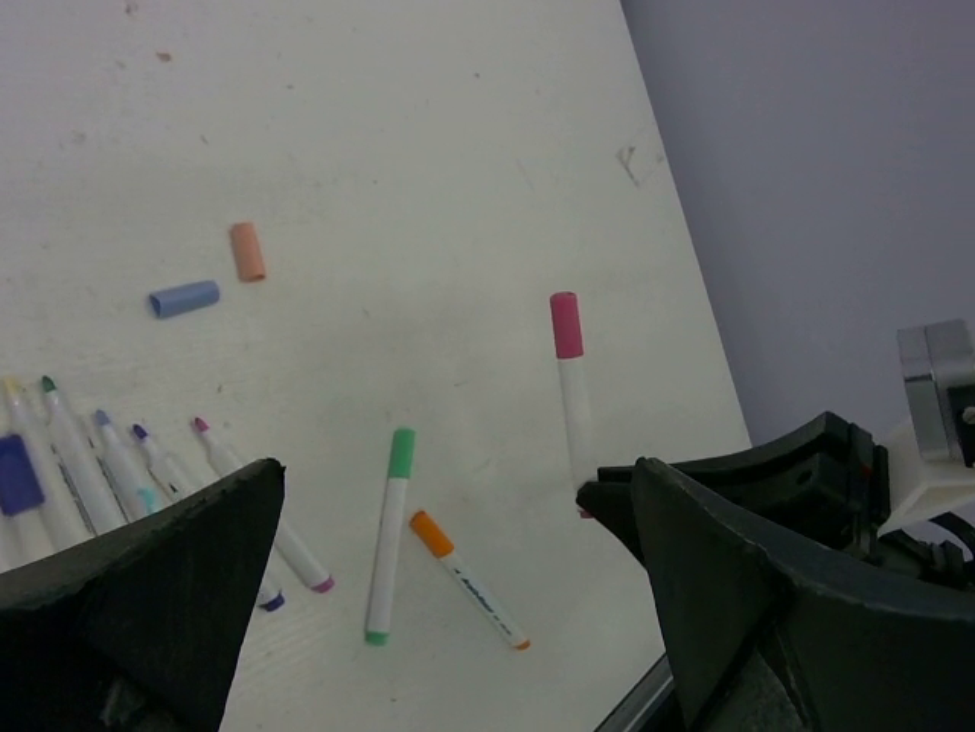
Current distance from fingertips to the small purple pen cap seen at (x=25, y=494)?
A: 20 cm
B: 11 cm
A: 20 cm

